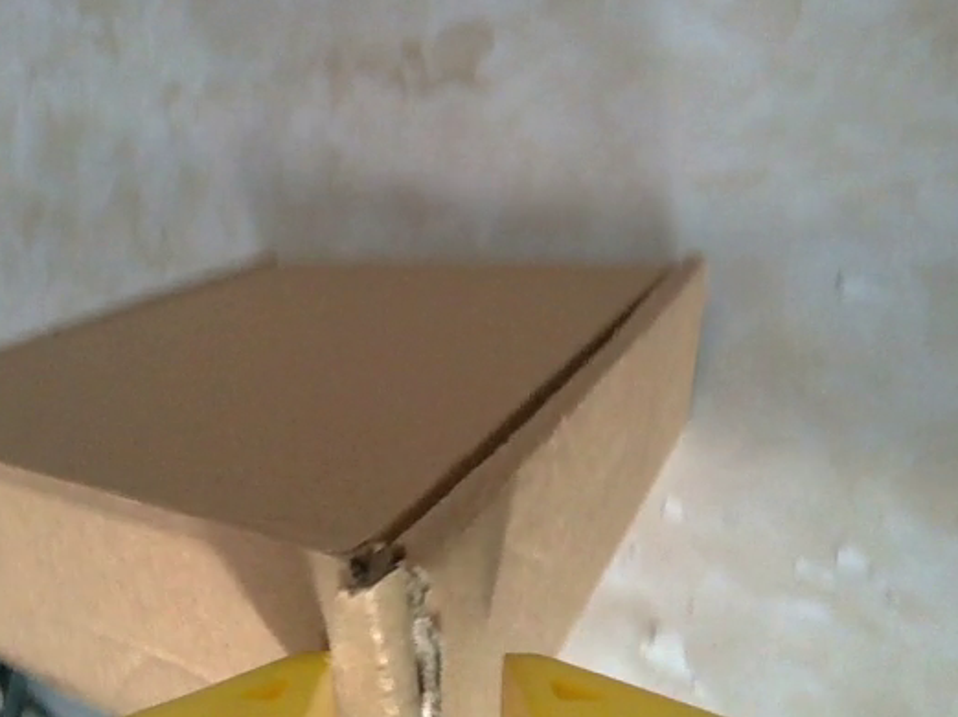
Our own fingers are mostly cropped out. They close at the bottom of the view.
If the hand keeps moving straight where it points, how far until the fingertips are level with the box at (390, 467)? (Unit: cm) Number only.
1.6

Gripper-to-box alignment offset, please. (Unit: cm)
left 0.4, then up 2.4

